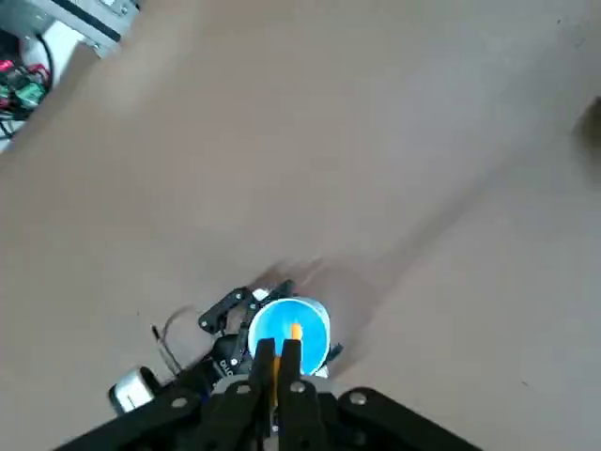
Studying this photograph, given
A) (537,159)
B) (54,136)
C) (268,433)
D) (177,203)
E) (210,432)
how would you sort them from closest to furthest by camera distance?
(210,432) < (268,433) < (537,159) < (177,203) < (54,136)

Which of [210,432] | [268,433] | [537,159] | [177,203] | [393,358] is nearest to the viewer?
[210,432]

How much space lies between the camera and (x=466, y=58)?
0.370 meters

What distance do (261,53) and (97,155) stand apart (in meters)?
0.246

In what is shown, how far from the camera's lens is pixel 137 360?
46.6cm

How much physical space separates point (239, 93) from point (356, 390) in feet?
1.259

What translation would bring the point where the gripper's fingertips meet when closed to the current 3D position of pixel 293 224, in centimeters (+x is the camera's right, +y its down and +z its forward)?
(-0.1, -5.8, 26.0)

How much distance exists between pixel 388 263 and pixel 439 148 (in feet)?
0.435

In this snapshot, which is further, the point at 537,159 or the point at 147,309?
the point at 147,309

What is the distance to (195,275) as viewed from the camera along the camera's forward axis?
443 mm

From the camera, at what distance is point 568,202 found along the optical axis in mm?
357

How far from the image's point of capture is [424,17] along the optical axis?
37.5 cm

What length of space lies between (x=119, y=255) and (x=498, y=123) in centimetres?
46.5

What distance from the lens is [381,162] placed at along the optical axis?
1.287ft

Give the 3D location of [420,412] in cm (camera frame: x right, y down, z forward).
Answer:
(13.0, 20.5, 39.8)

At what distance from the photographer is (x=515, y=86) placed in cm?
36.2

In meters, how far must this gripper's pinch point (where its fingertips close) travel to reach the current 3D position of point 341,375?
0.288

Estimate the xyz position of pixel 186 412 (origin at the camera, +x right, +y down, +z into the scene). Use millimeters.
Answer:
(-32, 51, 99)

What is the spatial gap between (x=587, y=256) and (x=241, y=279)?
0.363 m

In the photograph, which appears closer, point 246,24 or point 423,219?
point 423,219

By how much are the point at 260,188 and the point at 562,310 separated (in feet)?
1.117

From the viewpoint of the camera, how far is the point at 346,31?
39.2 centimetres

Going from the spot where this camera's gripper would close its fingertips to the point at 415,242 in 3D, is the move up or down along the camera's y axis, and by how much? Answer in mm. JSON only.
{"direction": "up", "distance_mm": 38}

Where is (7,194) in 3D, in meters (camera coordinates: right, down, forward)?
(-0.405, -0.044, 0.495)

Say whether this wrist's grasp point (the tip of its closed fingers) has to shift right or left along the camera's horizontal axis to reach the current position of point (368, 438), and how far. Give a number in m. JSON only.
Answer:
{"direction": "right", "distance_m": 0.026}

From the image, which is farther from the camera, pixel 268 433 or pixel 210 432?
pixel 268 433

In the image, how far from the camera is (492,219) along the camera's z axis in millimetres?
373
